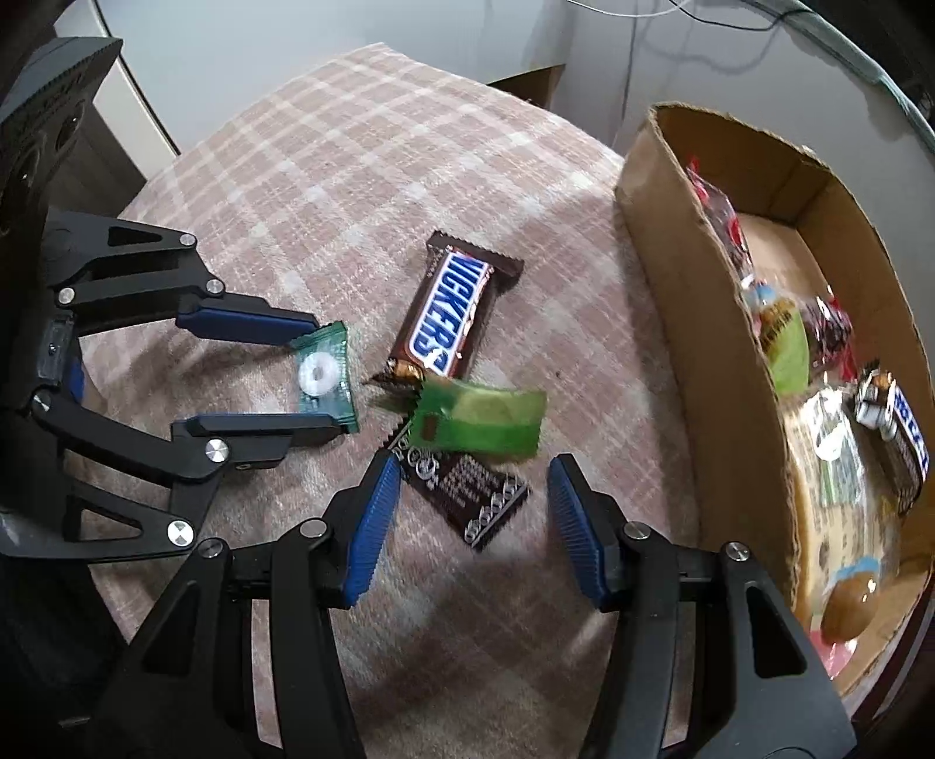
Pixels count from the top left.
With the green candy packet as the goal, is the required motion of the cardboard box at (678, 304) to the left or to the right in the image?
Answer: left
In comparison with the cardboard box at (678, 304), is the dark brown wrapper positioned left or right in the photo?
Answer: left
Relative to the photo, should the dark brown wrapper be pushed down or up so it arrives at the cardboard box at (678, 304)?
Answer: up
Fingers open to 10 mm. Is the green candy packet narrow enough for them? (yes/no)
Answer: no
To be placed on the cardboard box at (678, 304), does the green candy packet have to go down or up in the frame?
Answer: up
